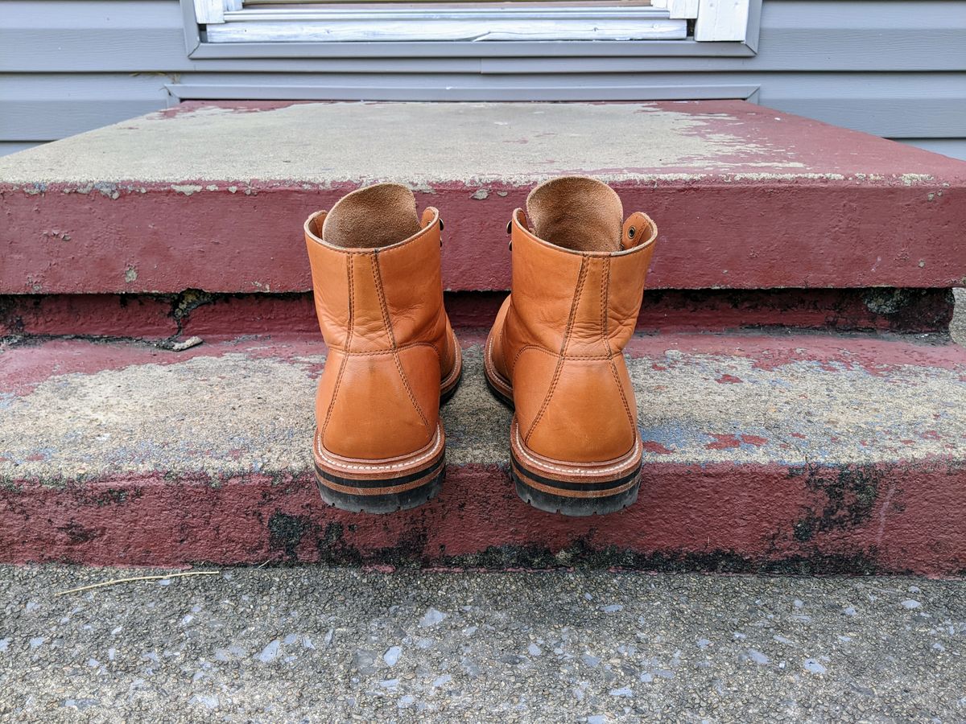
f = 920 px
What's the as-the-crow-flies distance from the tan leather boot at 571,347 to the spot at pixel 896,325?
430 millimetres.
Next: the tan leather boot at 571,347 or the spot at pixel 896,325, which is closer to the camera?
The tan leather boot at 571,347.
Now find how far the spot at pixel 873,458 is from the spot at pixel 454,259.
392 millimetres.
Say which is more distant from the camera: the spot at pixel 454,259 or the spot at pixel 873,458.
The spot at pixel 454,259.
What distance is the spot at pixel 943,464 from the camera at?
674 millimetres.
